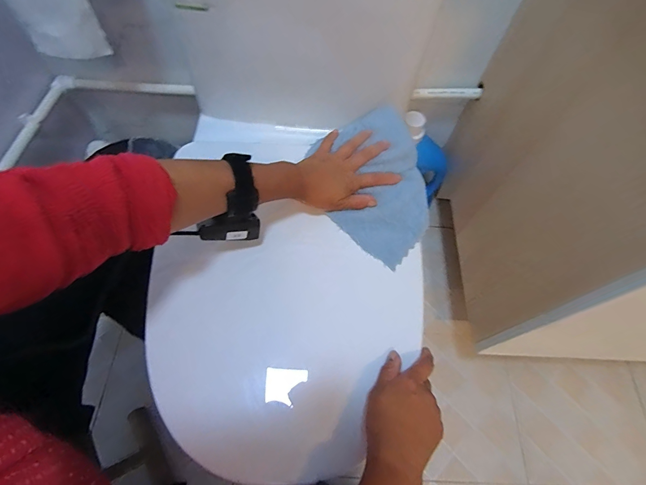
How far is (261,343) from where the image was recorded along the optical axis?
16.87 inches

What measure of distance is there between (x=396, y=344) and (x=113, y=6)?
2.416 ft

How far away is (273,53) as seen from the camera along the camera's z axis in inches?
25.00

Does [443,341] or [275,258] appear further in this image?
[443,341]

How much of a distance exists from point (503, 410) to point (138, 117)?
109.4 centimetres

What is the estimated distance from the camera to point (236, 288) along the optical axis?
0.447 meters

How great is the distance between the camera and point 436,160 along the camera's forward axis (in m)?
0.836

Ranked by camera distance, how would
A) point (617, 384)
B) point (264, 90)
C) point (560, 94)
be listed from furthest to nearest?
point (617, 384) > point (264, 90) > point (560, 94)

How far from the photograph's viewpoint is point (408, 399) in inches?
13.64

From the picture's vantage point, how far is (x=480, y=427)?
0.796 meters

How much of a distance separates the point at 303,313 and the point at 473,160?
52.6 cm

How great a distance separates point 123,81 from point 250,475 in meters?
0.804

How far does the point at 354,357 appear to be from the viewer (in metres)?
0.411

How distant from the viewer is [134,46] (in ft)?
2.315

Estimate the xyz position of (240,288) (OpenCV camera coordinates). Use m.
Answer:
(-0.104, 0.058, 0.448)

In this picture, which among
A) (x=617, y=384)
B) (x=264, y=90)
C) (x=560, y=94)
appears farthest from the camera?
(x=617, y=384)

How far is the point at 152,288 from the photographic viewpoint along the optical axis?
43.6 cm

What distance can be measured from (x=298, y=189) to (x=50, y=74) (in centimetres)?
69.2

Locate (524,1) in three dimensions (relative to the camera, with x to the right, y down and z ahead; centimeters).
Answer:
(33.5, -40.1, 58.6)

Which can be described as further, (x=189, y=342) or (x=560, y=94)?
(x=560, y=94)

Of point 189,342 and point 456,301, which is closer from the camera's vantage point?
point 189,342

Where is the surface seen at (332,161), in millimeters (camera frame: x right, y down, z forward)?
(13, -108, 468)

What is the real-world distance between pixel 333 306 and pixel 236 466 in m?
0.200
